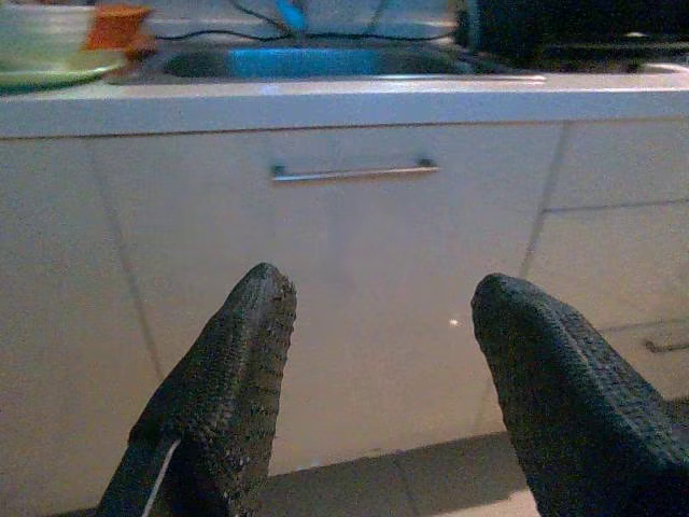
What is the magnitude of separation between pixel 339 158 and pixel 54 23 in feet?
1.063

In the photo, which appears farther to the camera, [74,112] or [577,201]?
[577,201]

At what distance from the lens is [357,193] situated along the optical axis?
0.534m

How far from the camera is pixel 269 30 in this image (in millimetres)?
885

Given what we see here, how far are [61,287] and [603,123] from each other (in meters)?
0.707

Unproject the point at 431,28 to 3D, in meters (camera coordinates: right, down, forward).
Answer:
(0.191, -0.505, 0.960)

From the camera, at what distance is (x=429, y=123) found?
0.506 meters

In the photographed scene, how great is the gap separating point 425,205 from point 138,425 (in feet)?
1.741

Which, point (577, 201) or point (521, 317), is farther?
point (577, 201)

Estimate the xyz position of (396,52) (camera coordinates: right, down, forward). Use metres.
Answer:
(0.100, -0.396, 0.841)

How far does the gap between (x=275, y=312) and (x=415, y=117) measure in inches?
17.62

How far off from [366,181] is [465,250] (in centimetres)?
19.3

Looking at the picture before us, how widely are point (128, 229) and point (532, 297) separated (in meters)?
0.507

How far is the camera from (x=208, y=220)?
0.513 meters

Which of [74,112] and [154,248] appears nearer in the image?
[74,112]

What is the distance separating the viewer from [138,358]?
0.604 metres

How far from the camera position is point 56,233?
1.592 ft

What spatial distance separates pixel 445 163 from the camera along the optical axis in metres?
0.541

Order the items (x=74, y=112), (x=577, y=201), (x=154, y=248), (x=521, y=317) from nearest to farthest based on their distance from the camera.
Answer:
(x=521, y=317), (x=74, y=112), (x=154, y=248), (x=577, y=201)

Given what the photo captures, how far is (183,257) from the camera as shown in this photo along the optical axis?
1.751 ft

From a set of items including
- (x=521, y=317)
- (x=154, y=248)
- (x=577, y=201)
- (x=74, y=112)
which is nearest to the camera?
(x=521, y=317)

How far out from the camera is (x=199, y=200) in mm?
498

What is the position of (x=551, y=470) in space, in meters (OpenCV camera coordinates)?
(0.033, 0.034, 0.068)
